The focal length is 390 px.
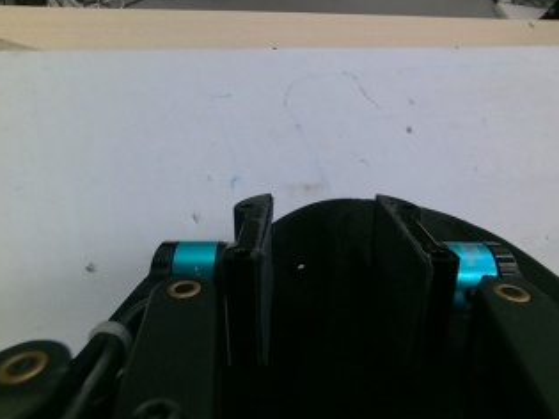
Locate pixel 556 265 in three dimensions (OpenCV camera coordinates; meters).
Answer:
(0.194, 0.039, 0.264)

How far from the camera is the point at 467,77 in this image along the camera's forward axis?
0.354 metres

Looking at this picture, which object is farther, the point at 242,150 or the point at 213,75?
the point at 213,75

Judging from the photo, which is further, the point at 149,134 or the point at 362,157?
the point at 362,157

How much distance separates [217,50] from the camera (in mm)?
284

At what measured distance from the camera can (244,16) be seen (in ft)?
1.114

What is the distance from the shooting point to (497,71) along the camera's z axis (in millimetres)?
373

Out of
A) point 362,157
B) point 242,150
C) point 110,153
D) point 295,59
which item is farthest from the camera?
point 295,59

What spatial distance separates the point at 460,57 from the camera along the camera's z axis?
1.211 ft

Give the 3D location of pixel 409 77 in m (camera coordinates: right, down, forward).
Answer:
(0.112, -0.114, 0.330)

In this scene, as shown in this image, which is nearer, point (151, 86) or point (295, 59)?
point (151, 86)

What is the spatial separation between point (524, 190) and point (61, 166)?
32.0 cm

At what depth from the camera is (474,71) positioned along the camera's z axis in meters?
0.362

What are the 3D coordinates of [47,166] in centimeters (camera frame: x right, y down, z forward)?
(-12.3, -2.3, 20.6)

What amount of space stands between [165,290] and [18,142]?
0.188 meters

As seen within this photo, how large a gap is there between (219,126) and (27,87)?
0.369ft

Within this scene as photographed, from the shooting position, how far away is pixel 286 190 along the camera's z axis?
0.776 feet

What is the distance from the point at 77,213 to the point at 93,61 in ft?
0.369

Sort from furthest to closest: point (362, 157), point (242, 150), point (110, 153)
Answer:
point (362, 157) > point (242, 150) > point (110, 153)

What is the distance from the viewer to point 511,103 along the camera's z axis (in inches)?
13.83

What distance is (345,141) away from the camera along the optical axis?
27.1 cm

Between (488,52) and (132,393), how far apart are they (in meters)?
0.450

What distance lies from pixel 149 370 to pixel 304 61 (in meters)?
0.289
